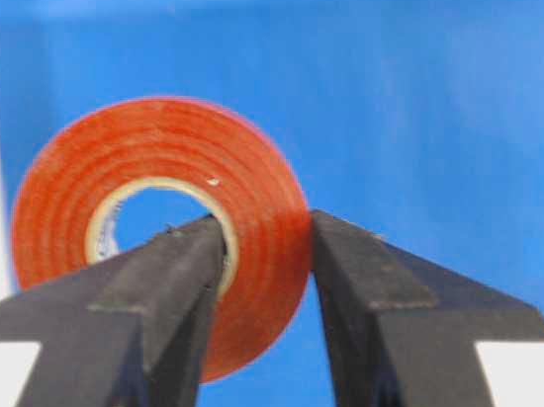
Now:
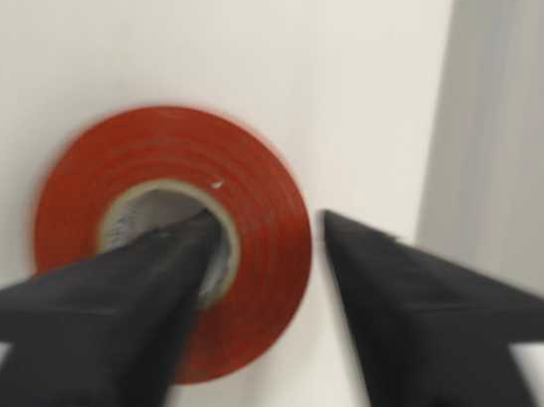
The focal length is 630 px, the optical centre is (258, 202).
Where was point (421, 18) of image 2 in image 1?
out of view
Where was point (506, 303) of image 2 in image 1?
on the gripper
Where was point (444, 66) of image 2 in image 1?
out of view
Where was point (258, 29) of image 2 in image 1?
out of view
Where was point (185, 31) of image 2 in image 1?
out of view
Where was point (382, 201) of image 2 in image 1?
out of view
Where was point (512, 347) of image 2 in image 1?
on the gripper
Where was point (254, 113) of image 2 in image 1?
out of view
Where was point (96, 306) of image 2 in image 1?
on the gripper
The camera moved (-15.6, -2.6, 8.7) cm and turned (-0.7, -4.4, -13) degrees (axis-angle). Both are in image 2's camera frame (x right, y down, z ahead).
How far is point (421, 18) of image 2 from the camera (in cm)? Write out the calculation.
Match in image 1: out of view, so can't triangulate
Depth ≈ 18.4 cm
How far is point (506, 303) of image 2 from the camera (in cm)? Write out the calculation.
Match in image 1: it moves with the camera, so can't triangulate
Depth ≈ 9.6 cm
